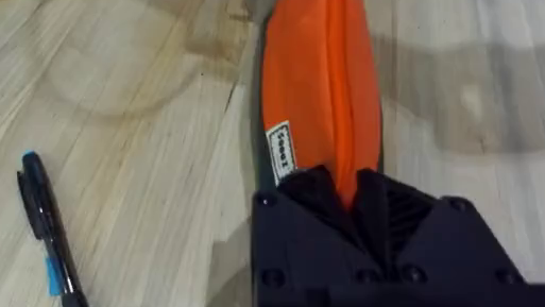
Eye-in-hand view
Prompt: Is the spot at pixel x=271, y=120 farther from the camera than the spot at pixel x=413, y=1, or is it the other way around? Tell me briefly.
Response: Looks like the spot at pixel x=413, y=1.

Prompt: Tell me the distance from the camera to the spot at pixel x=122, y=92. Answer in cm. Tell me briefly.
Response: Close to 28.0 centimetres.

Prompt: Which would the camera see as farther away: the spot at pixel x=192, y=238 or the spot at pixel x=145, y=106? Answer in a sentence.
Response: The spot at pixel x=145, y=106 is the more distant one.

Prompt: Estimate depth: the spot at pixel x=125, y=165. Answer in cm. Answer in a sentence.
Response: Its depth is about 25.4 centimetres.

Prompt: Is the spot at pixel x=71, y=51 out past 60 centimetres from the camera?
Response: no

